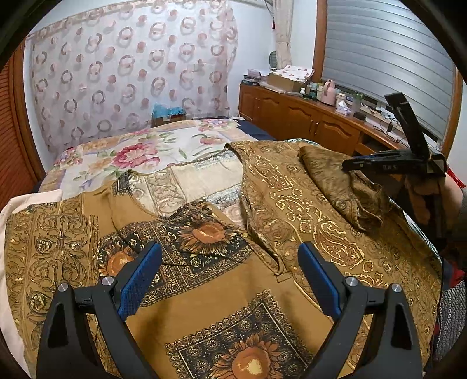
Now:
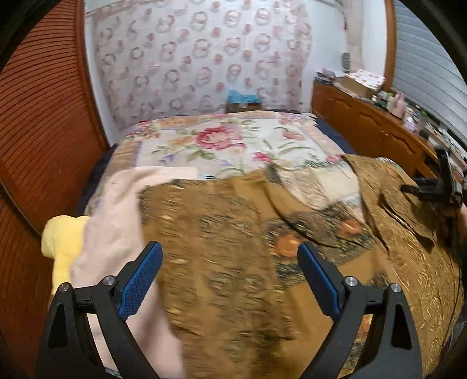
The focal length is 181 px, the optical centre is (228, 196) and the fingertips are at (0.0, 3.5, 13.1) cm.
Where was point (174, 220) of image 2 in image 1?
[18, 243]
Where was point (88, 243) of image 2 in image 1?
out of view
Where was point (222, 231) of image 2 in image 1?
[53, 251]
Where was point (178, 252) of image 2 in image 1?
[18, 272]
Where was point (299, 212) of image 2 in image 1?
[133, 224]
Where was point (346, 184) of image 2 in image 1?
[223, 177]
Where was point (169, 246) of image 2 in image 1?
[13, 266]
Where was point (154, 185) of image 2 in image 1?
[15, 213]
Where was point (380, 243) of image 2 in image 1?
[260, 251]
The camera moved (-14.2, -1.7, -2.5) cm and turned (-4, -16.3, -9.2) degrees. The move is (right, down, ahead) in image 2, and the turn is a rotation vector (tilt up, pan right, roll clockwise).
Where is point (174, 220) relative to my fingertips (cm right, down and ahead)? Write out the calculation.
Same point in image 1: (18, 243)
Lens distortion: too large to triangulate
Depth by eye ≈ 17.1 cm
Right of the camera ≈ -5.3 cm
Down from the camera ≈ 2.4 cm
From the fingertips = (right, down, depth) - fingertips = (-5.3, 2.4, 17.1) - (0.0, 3.5, 13.1) = (-5.3, -1.1, 4.0) cm
Would the fingertips close on that exact spot? no
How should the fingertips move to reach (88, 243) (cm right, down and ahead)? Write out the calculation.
Same point in image 1: out of view, so can't triangulate
Depth by eye ≈ 14.5 cm
Right of the camera ≈ -15.0 cm
Down from the camera ≈ 5.0 cm
From the fingertips = (right, down, depth) - fingertips = (-15.0, 5.0, 14.5) - (0.0, 3.5, 13.1) = (-15.0, 1.5, 1.4) cm
Would the fingertips close on that exact spot? no
